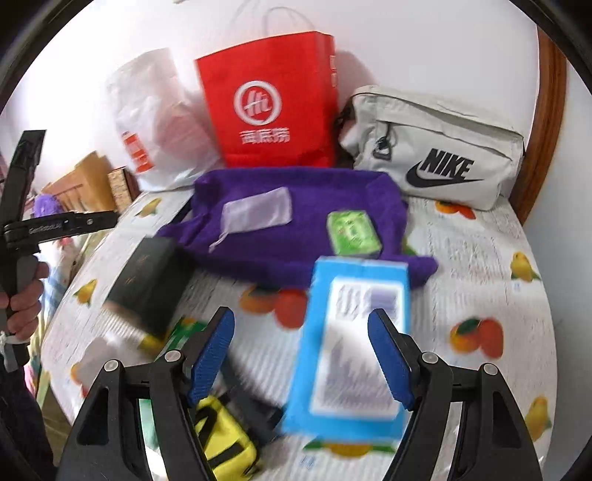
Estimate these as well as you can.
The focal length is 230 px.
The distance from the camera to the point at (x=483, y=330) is 192 mm.
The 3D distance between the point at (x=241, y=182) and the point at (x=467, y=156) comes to 407 mm.
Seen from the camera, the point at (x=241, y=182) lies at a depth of 410 mm.
